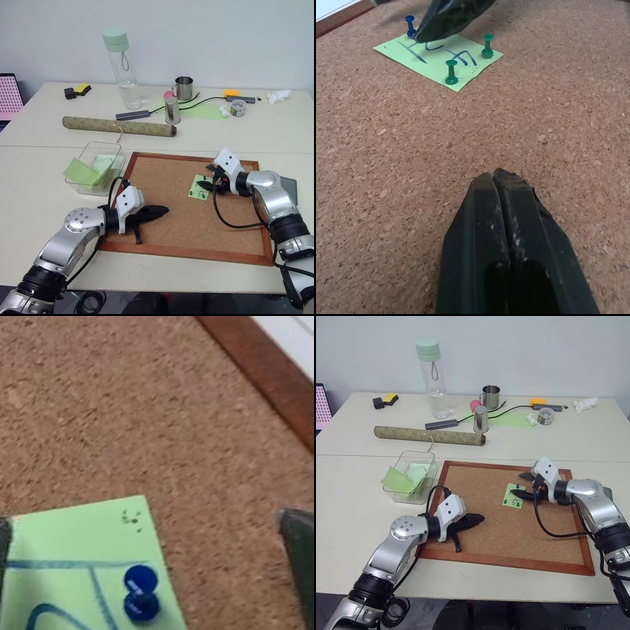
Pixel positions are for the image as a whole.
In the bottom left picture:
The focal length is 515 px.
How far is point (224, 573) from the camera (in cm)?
11.7
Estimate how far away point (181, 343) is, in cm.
16.5
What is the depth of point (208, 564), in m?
0.119
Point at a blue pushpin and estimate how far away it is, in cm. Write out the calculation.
Position in the image: (141, 586)
Edge pixels: (142, 565), (142, 622)
Size in pixels = 622 - 565 = 57 px
Real size ≈ 1.2 cm
Distance from the camera = focal length · real size / size in pixels = 515 · 1.2 / 57 = 10.8 cm
